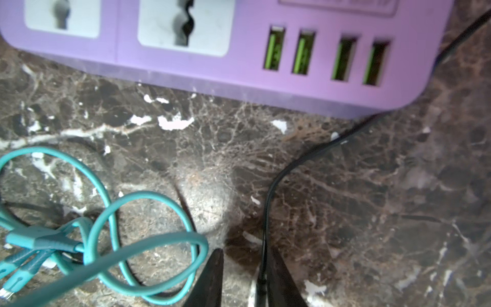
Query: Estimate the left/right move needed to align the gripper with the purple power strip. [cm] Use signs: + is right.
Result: 4.7
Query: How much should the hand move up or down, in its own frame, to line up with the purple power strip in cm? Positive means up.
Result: 9.8
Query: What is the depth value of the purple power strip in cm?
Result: 5.0
